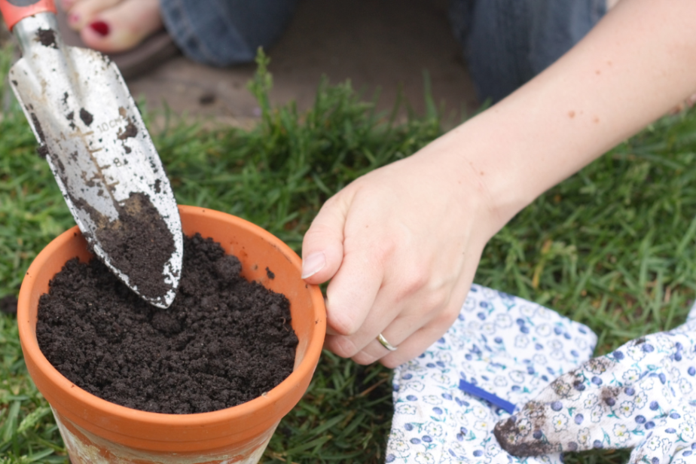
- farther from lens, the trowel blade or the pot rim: trowel blade
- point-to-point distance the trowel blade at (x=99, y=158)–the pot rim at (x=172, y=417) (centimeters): 16.8
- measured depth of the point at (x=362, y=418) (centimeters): 60.9
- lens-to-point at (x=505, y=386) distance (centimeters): 60.6
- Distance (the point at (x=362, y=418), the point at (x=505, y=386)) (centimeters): 8.5
